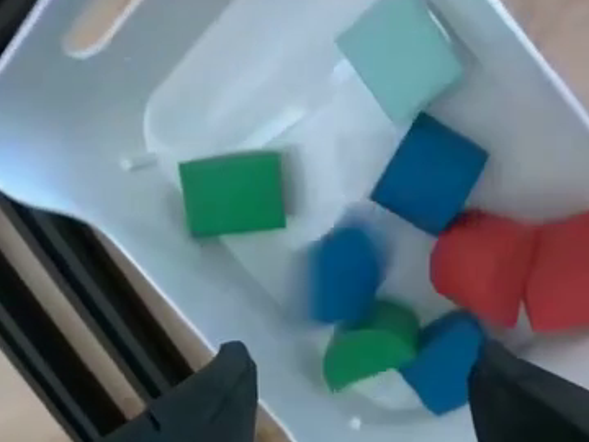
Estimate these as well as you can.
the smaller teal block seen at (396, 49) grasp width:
1.3 inches.
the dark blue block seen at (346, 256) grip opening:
1.2 inches.
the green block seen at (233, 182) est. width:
1.6 inches.
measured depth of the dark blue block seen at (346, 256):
8.4 inches.
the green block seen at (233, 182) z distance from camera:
8.4 inches.
